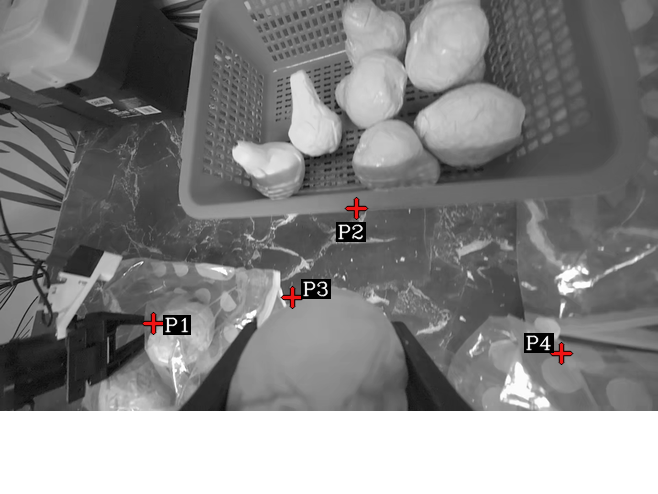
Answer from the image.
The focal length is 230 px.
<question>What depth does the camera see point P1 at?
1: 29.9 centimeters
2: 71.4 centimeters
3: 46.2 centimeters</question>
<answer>1</answer>
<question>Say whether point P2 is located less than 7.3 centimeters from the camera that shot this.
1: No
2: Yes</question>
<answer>1</answer>
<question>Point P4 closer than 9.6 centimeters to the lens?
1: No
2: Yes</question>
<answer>1</answer>
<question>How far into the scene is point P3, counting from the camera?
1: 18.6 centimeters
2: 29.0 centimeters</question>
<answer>2</answer>
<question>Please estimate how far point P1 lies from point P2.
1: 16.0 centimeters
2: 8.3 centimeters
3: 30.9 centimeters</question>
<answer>3</answer>
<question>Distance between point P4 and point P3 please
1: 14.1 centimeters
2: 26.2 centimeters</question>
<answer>2</answer>
